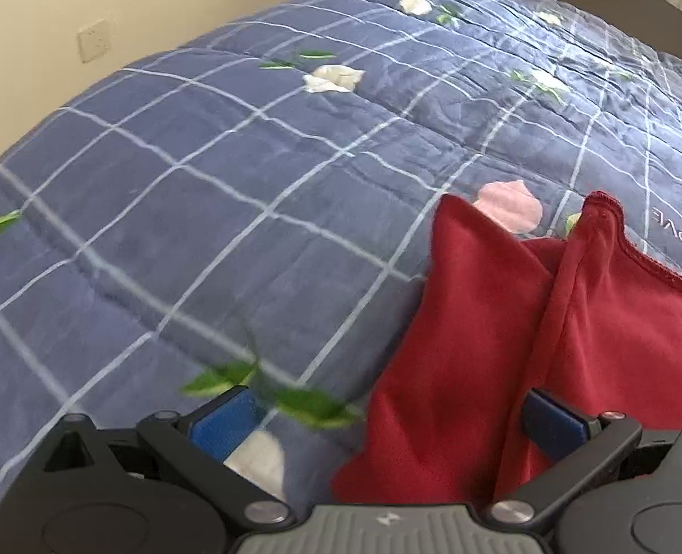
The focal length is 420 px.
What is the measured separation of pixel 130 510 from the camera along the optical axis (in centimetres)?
5.6

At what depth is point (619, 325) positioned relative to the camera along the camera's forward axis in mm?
170

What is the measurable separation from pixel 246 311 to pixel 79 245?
0.101m

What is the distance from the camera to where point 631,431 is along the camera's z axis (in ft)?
0.248

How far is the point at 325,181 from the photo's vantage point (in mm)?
226

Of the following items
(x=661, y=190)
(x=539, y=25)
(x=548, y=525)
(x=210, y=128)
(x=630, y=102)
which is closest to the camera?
(x=548, y=525)

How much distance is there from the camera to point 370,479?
0.119 meters

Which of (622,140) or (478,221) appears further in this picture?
(622,140)

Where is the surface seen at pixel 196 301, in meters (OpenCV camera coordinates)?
(-0.064, 0.010, 0.177)

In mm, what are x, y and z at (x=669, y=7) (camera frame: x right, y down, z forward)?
(1141, -1010, 919)

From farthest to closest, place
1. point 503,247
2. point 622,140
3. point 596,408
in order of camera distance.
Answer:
point 622,140, point 503,247, point 596,408

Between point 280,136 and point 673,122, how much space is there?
0.515 meters

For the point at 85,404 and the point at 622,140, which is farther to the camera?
the point at 622,140

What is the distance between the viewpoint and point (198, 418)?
0.104m

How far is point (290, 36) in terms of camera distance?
13.57 inches

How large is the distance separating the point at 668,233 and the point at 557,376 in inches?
8.45

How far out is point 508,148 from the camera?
276mm

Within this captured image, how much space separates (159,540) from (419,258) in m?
0.173

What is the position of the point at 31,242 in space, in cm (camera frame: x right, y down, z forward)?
(-17.0, -2.0, 18.3)

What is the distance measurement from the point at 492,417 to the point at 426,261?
0.086 meters

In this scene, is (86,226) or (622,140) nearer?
(86,226)

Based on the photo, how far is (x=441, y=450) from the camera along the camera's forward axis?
0.434 feet

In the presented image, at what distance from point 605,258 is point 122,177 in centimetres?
26.5
